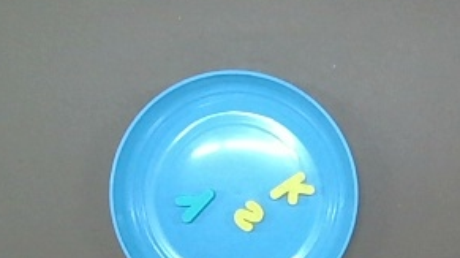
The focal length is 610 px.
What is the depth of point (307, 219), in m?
0.504
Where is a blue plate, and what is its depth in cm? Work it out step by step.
Pixel: (234, 195)
Edges: (111, 194), (358, 194)
Apparent size = 358 - 111 = 247 px
Real size ≈ 19.6 cm
Distance = focal length × real size / apparent size = 610 × 19.6 / 247 = 48.4 cm
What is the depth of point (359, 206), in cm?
51.2
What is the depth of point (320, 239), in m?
0.500
